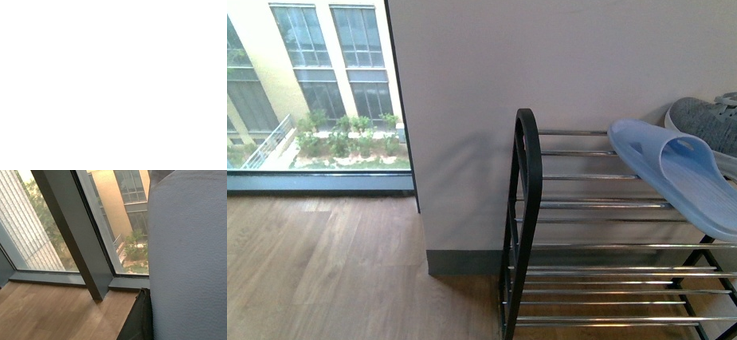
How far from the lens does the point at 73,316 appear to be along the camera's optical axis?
3.836ft

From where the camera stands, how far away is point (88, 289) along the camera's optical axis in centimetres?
122.3

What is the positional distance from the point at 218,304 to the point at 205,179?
38mm

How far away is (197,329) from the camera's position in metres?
0.07

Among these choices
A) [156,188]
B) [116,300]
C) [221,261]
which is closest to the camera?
[221,261]

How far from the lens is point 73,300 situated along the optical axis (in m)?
1.28

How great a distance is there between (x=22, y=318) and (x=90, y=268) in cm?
48.7

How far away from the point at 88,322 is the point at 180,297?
42.57 inches

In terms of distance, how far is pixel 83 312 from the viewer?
1.17m

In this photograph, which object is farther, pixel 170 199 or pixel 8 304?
pixel 8 304

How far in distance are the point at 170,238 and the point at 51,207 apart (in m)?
0.95

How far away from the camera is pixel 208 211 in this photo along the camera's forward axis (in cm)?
6.8

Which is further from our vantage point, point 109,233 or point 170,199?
point 109,233

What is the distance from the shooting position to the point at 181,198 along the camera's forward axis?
7.6 centimetres

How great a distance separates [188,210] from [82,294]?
1250 millimetres

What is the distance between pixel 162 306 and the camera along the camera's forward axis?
0.249 ft

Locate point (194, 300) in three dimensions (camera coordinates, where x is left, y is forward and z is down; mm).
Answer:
(-23, 67, 13)

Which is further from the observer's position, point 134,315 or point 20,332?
point 20,332

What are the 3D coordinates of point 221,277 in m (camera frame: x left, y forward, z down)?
(-0.029, 0.063, 0.006)

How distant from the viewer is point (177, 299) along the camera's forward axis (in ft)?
0.23

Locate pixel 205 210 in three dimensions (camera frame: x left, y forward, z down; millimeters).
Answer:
(-28, 69, -13)

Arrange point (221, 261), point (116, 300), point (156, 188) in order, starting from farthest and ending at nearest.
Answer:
1. point (116, 300)
2. point (156, 188)
3. point (221, 261)
